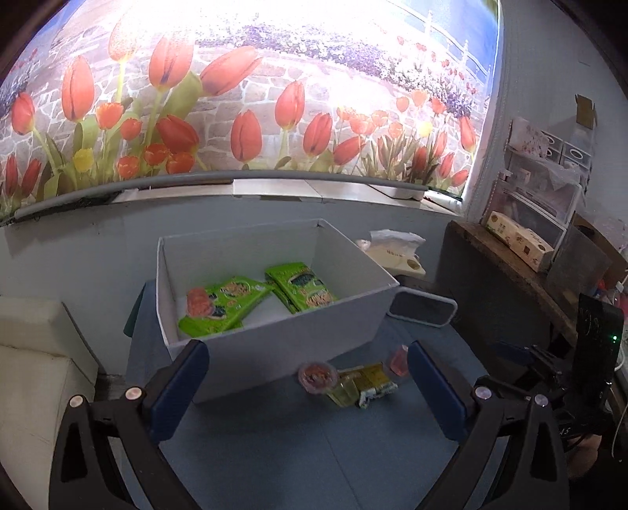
(1) Is the point at (404, 206) more in the foreground than the point at (373, 395)?
Solution: No.
(2) Let me know the depth of the point at (259, 312). Use millimeters. No need to be exact. Digits only.
Solution: 379
(3) How much distance separates the camera from the point at (372, 113)? Use millimeters. No need to be exact. Digits only.
Solution: 440
(4) Could you estimate how far the point at (347, 66) is from the camera? Use millimeters. No need to be exact. Digits only.
Solution: 351
(5) How far is the point at (146, 213) from where the picture was taken? Use millimeters. No need to be exact. Digits only.
Solution: 415
(6) How far is the point at (294, 278) from where the picture was taken? Use millimeters. No need to be exact. Digits only.
Solution: 422
(7) What is the distance between the point at (259, 312) and the point at (372, 113), measured point to point? Use millimeters. No need to be exact. Digits only.
Solution: 474
